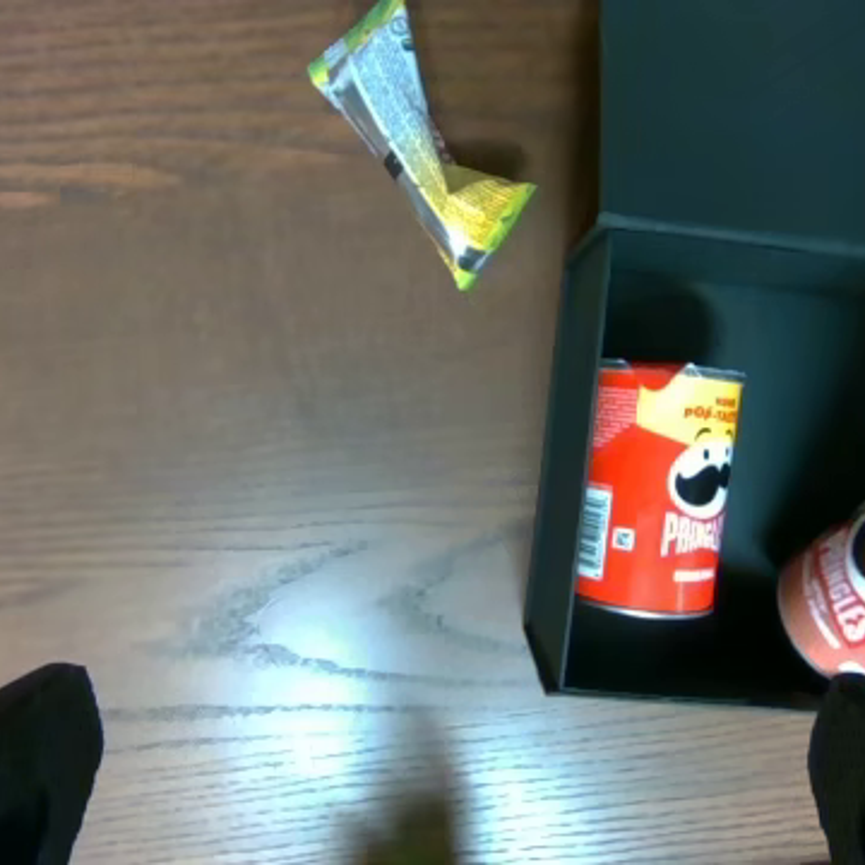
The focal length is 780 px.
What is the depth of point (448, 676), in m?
0.384
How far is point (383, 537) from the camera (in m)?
0.378
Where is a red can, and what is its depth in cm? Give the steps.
Location: (666, 412)
Endpoints: (641, 613), (673, 365)
Apparent span = sqrt((673 - 641)^2 + (613 - 365)^2) = 250 px
Real span ≈ 10.0 cm
Depth = focal length * real span / apparent span = 780 * 10.0 / 250 = 31.2 cm
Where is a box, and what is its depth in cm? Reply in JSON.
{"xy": [820, 128], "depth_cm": 29.6}
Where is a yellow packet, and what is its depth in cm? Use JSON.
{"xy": [469, 203], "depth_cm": 33.2}
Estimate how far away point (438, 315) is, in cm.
37.2
